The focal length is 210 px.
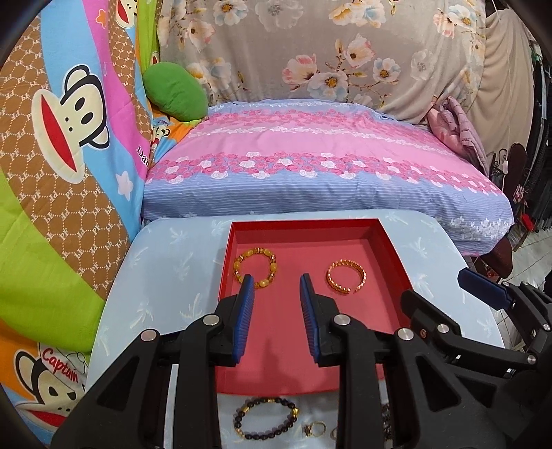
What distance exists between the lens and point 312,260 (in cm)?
32.5

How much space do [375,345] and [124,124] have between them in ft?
1.836

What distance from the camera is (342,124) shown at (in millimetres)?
788

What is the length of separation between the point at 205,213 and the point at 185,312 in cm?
24.0

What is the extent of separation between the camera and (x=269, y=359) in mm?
213

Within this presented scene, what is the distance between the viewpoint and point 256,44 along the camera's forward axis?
29.01 inches

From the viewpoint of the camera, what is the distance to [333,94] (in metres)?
0.967

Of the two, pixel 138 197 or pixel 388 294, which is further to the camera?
pixel 138 197

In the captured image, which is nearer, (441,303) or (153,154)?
(441,303)

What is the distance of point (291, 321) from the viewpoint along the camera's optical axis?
0.251 metres

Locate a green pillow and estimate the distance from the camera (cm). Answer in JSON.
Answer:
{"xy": [174, 92], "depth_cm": 62.9}

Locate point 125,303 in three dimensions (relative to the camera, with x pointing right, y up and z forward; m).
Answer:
(-0.236, -0.124, 0.255)

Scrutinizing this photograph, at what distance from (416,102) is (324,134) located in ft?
2.452

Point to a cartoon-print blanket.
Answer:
(68, 155)

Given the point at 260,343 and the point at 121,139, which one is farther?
the point at 121,139

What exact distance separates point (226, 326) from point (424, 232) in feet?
1.432

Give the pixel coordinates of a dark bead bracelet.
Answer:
(265, 417)

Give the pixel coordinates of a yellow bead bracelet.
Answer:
(255, 271)

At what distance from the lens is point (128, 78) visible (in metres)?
0.354

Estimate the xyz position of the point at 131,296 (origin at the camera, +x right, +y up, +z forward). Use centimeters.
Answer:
(-23.0, -11.5, 26.5)

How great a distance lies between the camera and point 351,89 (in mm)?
934

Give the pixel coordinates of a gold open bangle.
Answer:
(346, 277)

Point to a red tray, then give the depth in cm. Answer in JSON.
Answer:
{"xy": [390, 252], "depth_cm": 28.3}
